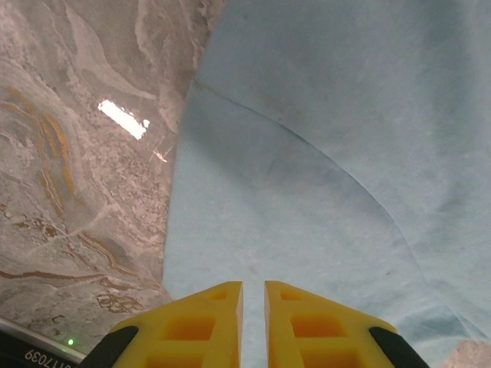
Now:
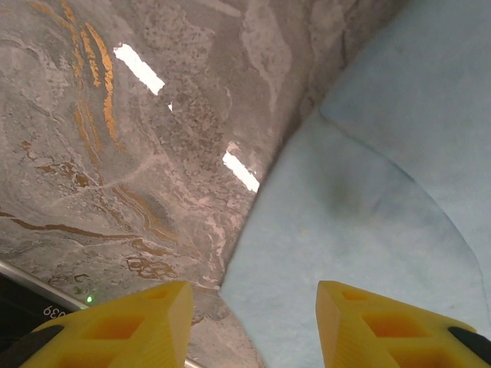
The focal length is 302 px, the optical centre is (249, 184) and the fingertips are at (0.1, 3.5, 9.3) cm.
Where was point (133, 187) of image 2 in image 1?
[94, 233]
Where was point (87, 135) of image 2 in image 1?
[52, 194]
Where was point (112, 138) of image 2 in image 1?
[72, 195]
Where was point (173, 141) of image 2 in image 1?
[121, 192]
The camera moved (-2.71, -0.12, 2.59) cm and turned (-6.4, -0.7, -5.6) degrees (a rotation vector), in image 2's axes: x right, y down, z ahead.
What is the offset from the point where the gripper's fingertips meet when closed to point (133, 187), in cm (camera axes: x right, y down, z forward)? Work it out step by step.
Same point in image 1: (94, 233)
Lens distortion: small
With the camera's turn undone = (94, 233) rotated by (6.4, 0.7, 5.6) degrees = (98, 184)
Disparity in x = 98 - 133 = -35 px
Pixels from centre = 98 - 249 = -151 px
Depth = (focal length * move right - pixels from centre * move ahead) / disparity = (302 * (-2.71) - (-151) * 2.59) / (-35) = (-818.42 - (-391.09)) / (-35) = -427.33 / (-35) = 12.2 cm
Right of the camera = (x - centre x) * depth / focal length = (133 - 249) * 12.2 / 302 = -4.7 cm
Down from the camera = (y - centre y) * depth / focal length = (187 - 184) * 12.2 / 302 = 0.1 cm
From the fingertips = (right, down, depth) - fingertips = (-4.7, 0.1, 12.2) - (0.1, 3.5, 9.3) = (-4.8, -3.4, 2.9) cm
Would closing now pinch that exact spot? no
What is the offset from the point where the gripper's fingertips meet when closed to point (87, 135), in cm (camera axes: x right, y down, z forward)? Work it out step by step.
Same point in image 1: (52, 194)
Lens distortion: small
With the camera's turn undone = (52, 194) rotated by (6.4, 0.7, 5.6) degrees = (58, 141)
Disparity in x = 58 - 87 = -29 px
Pixels from centre = 58 - 249 = -191 px
Depth = (focal length * move right - pixels from centre * move ahead) / disparity = (302 * (-2.71) - (-191) * 2.59) / (-29) = (-818.42 - (-494.69)) / (-29) = -323.73 / (-29) = 11.2 cm
Right of the camera = (x - centre x) * depth / focal length = (87 - 249) * 11.2 / 302 = -6.0 cm
Down from the camera = (y - centre y) * depth / focal length = (135 - 184) * 11.2 / 302 = -1.8 cm
From the fingertips = (right, down, depth) - fingertips = (-6.0, -1.8, 11.2) - (0.1, 3.5, 9.3) = (-6.1, -5.3, 1.9) cm
Would closing now pinch that exact spot? no
